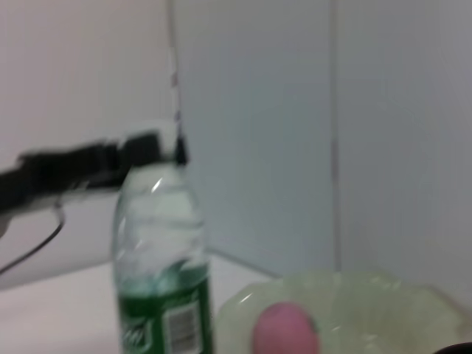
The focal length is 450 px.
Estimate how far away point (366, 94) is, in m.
0.47
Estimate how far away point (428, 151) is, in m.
0.42
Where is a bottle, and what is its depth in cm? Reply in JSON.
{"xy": [158, 280], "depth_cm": 28.2}
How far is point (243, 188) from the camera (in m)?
0.68
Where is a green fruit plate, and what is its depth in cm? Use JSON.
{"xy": [369, 296], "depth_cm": 46.7}
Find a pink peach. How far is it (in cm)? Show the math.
Pixel: (287, 327)
Edges: (254, 328), (314, 328)
Size in pixels = 314 - 254 = 60 px
Real size: about 5.4 cm
Depth = focal length * real size / size in pixels = 450 * 5.4 / 60 = 40.5 cm
